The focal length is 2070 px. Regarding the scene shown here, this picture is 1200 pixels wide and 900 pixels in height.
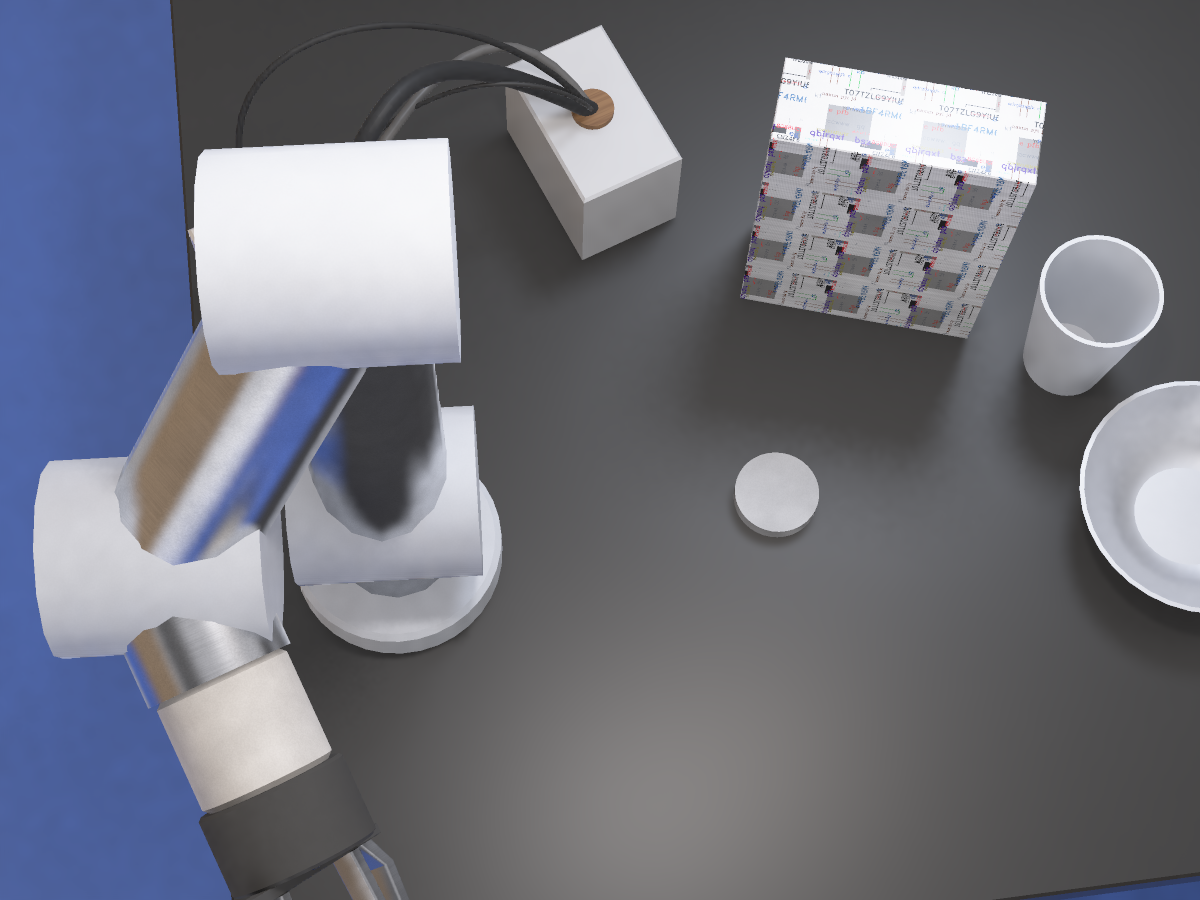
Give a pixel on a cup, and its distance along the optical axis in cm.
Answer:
[1093, 308], 140.6 cm

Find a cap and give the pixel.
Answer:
[776, 494]

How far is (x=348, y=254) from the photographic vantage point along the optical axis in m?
0.91

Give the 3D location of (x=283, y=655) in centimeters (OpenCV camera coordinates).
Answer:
(-16.4, 10.7, 107.3)

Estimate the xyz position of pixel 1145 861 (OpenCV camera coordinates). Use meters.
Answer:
(0.343, 0.259, 1.301)

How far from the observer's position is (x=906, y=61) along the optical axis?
1.51 metres

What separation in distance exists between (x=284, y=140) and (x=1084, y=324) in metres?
0.58

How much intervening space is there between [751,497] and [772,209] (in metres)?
0.19

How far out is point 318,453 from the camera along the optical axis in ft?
3.63

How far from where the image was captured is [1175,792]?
4.321 ft

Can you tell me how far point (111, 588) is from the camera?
103.1 cm

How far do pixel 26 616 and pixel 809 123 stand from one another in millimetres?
1221

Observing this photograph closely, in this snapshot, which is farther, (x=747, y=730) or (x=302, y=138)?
(x=302, y=138)

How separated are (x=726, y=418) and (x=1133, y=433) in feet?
0.89

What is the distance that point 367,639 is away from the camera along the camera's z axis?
1313mm

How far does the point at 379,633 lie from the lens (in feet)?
4.29

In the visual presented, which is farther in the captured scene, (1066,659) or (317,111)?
(317,111)

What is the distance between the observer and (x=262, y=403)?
0.96 m

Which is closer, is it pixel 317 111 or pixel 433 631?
pixel 433 631
